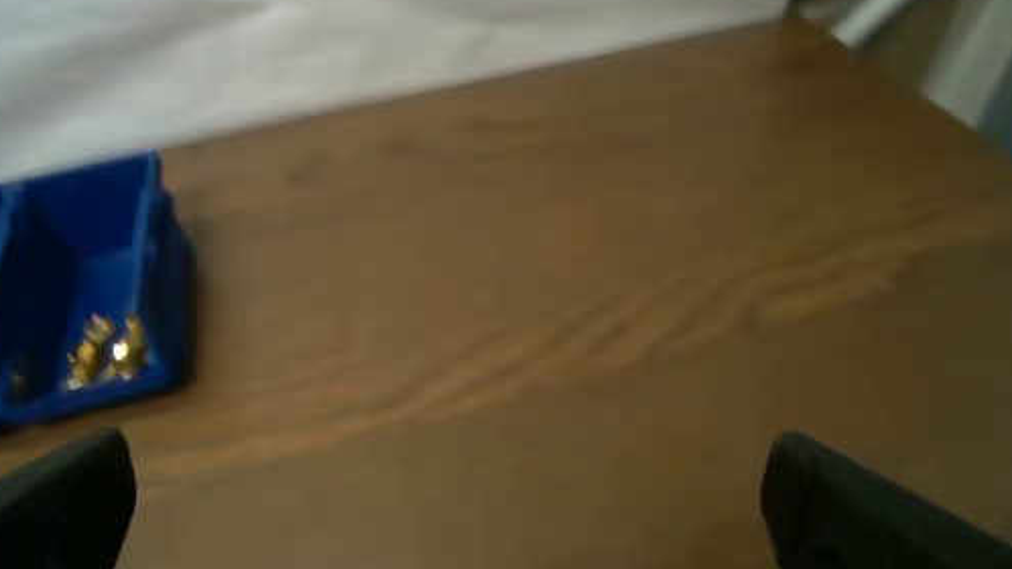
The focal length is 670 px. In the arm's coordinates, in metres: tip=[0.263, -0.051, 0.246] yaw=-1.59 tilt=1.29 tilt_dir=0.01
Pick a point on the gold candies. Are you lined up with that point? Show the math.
Gold candies: at (108, 350)
Going straight down, the gripper lands: below the picture
Offset right in the picture ≈ -0.257 m
Offset up in the picture ≈ 0.203 m
Picture right, in the arm's axes = (cos(yaw), sin(yaw)) = (cos(-1.59), sin(-1.59)) = (-0.019, -1.000)
Picture up, in the arm's axes = (-sin(yaw), cos(yaw)) = (1.000, -0.019)
Move = offset right × picture right + offset up × picture up = -0.257 × (-0.019, -1.000) + 0.203 × (1.000, -0.019) = (0.208, 0.253) m
Target = tip + move = (0.263, -0.051) + (0.208, 0.253) = (0.471, 0.202) m
Length of the move = √(0.208² + 0.253²) = 0.328 m
Lined up (within 0.02 m)? 0.328 ≥ 0.02, so no
